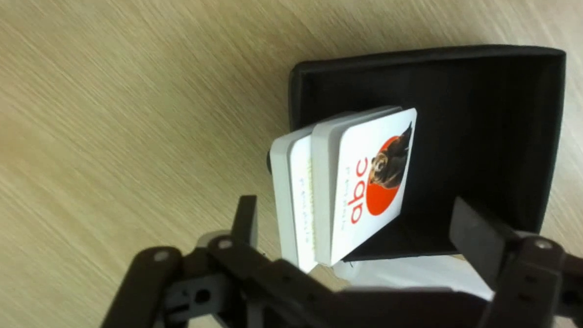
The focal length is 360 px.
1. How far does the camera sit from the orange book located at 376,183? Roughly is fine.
10 in
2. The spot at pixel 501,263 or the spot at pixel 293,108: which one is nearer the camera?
The spot at pixel 501,263
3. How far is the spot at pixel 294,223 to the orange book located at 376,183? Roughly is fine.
3 in
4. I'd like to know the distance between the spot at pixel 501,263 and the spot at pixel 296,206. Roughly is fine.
4 in
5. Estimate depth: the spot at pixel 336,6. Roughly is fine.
11 in
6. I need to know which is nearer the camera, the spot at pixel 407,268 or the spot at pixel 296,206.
The spot at pixel 296,206
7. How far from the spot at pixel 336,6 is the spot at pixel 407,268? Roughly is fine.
9 in
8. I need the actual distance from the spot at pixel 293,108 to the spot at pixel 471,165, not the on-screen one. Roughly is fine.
7 in
